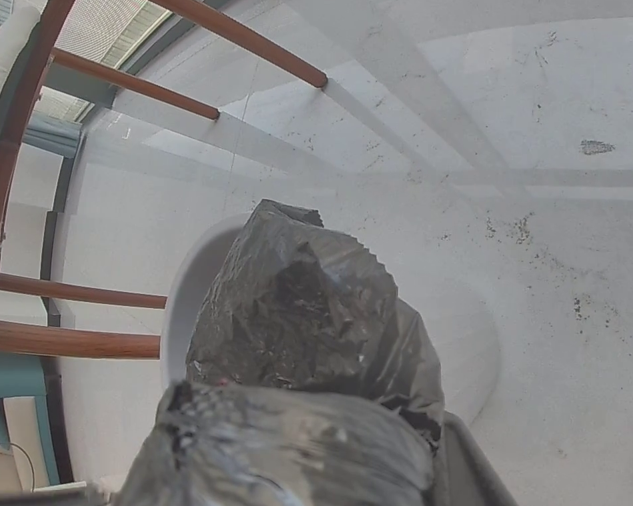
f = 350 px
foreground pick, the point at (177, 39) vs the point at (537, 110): the point at (537, 110)
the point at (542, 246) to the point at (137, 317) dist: 40.5 inches
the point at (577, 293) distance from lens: 10.3 inches
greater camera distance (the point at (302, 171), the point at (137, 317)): the point at (137, 317)
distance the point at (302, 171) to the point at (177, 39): 39.1 inches
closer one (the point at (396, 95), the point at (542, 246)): the point at (542, 246)
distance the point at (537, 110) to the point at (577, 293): 8.0 inches
